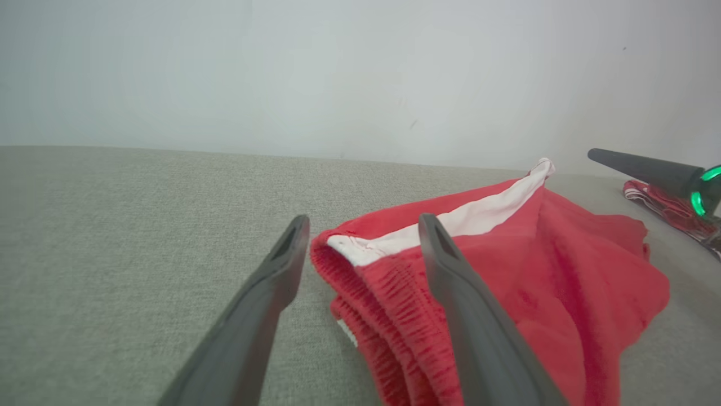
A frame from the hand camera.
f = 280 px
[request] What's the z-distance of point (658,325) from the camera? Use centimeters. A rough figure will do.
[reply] roughly 20 centimeters
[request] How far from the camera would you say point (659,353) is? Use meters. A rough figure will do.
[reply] roughly 0.18 meters
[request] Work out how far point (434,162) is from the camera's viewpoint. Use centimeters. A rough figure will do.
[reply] roughly 56 centimeters
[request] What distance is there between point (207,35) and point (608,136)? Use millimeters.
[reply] roughly 834 millimeters
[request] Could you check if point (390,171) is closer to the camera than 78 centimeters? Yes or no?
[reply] yes
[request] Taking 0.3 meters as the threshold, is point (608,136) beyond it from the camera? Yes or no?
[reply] yes
